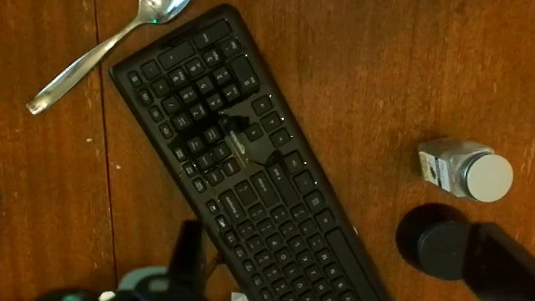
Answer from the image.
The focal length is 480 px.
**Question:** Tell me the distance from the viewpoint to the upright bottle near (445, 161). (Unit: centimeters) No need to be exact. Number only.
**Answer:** 45

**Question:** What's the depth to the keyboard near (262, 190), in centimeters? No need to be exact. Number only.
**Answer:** 50

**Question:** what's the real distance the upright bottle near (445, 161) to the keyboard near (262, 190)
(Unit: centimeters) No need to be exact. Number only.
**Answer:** 18

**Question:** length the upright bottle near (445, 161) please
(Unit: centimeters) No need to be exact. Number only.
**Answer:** 9

